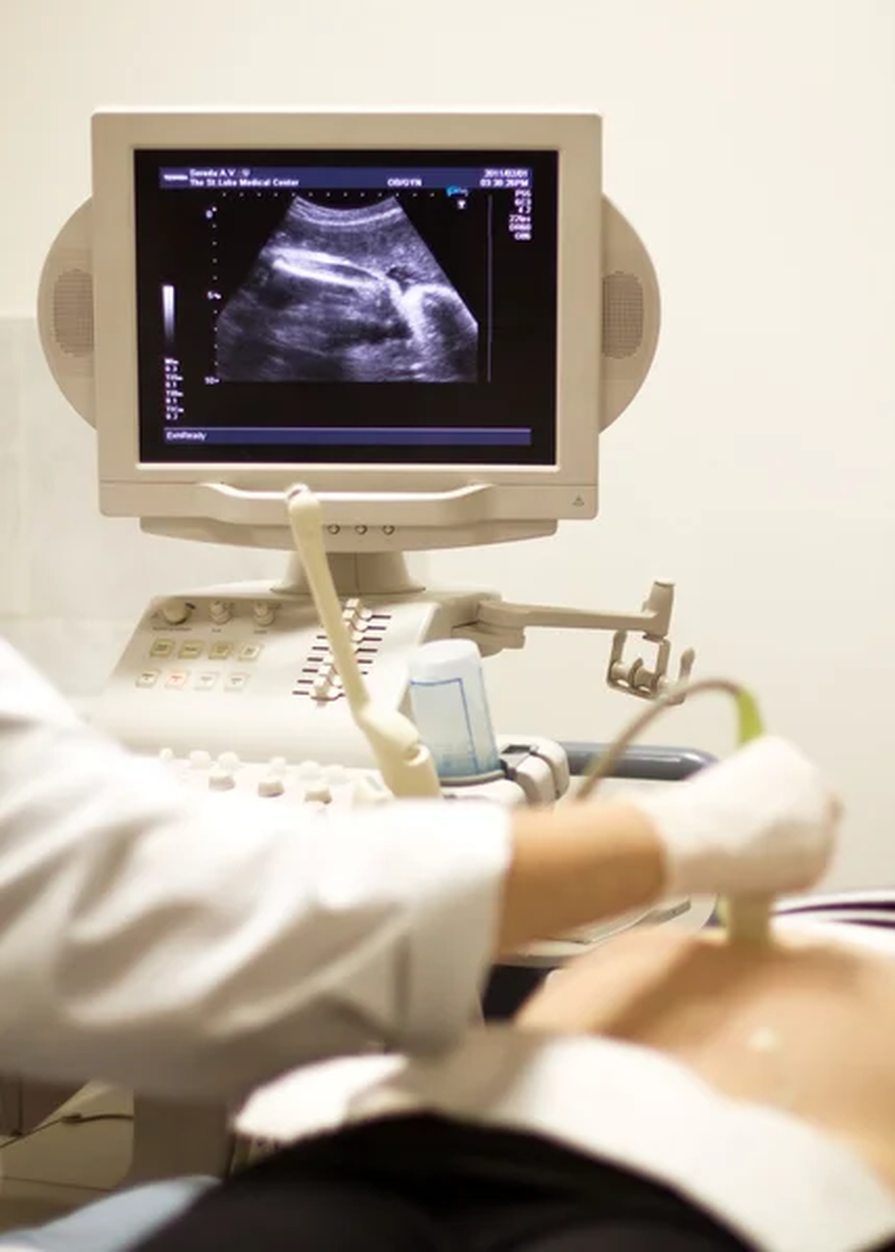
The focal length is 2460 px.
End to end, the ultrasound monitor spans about 0.49 m.
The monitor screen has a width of 0.34 m.
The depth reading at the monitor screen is 1.97 m.
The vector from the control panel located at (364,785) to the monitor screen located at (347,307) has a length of 0.48 m.
